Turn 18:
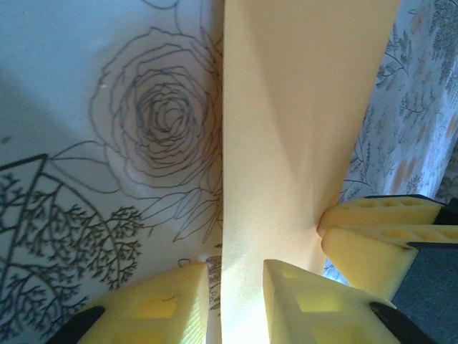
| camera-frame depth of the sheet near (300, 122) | 0.112 metres |
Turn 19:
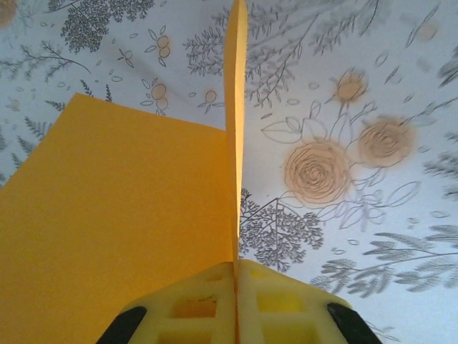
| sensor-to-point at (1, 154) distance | 0.268 metres |
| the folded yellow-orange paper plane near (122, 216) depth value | 0.164 metres |
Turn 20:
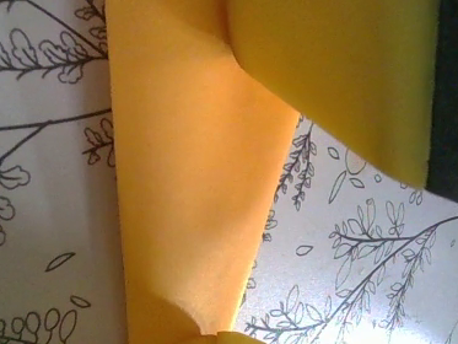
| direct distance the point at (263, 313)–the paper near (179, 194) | 0.040 metres |
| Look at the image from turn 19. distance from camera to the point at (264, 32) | 0.183 metres |
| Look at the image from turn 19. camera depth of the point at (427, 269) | 0.155 metres |
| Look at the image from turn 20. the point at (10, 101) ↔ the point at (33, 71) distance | 0.006 metres |
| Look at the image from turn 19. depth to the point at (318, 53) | 0.173 metres |
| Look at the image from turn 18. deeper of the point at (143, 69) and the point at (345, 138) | The point at (345, 138) |
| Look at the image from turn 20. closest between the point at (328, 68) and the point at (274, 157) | The point at (328, 68) |
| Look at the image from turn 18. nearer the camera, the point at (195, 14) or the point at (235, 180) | The point at (195, 14) |
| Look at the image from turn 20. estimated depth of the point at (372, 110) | 0.058 metres |
